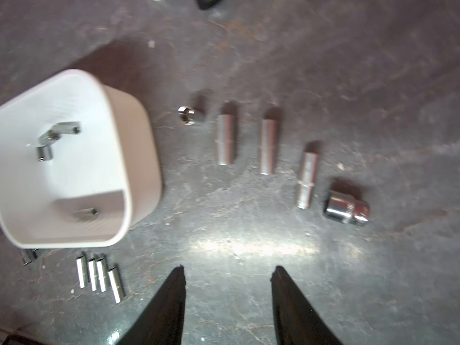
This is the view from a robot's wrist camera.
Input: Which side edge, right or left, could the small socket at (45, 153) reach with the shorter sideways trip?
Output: left
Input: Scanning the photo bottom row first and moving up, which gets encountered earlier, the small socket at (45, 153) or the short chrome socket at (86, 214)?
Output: the short chrome socket
